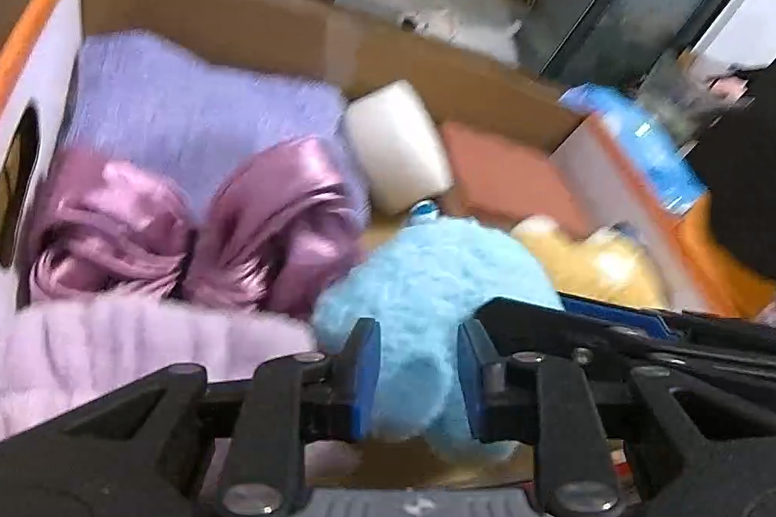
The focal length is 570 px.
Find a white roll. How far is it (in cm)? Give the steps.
Pixel: (392, 135)
Opposite edges: (374, 92), (419, 199)
Span in pixels = √((419 - 374)² + (199 - 92)²) = 116 px
Real span ≈ 5.7 cm
Distance from the camera = focal length × real span / span in pixels = 570 × 5.7 / 116 = 28.0 cm
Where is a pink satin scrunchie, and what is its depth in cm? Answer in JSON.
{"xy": [111, 228], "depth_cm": 15.4}
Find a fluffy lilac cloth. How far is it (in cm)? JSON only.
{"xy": [184, 118], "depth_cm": 21.3}
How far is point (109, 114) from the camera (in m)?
0.193
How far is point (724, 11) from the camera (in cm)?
229.1
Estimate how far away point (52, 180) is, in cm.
14.9
